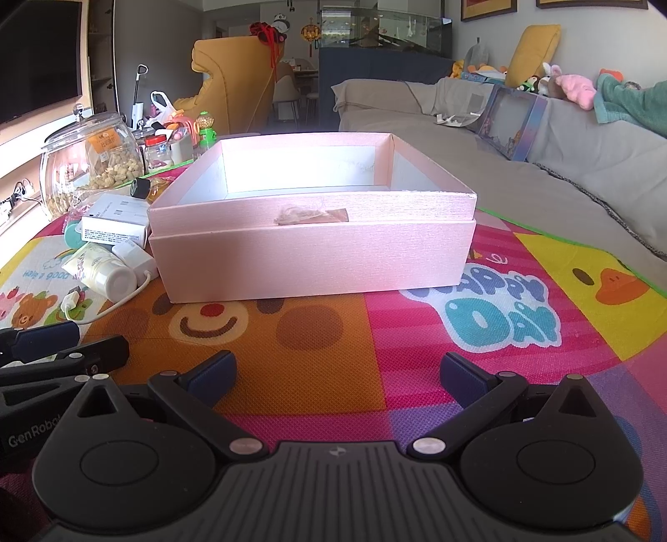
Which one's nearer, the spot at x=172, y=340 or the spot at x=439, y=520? the spot at x=439, y=520
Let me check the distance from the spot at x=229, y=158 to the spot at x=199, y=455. roughly 32.2 centimeters
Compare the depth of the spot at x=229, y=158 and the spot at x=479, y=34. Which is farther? the spot at x=479, y=34
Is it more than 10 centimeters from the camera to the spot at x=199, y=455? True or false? false
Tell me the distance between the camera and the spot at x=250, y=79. roughly 163.3 centimeters
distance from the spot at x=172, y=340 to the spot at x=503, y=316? roughly 21.4 centimeters
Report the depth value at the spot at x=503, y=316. roughly 18.9 centimeters
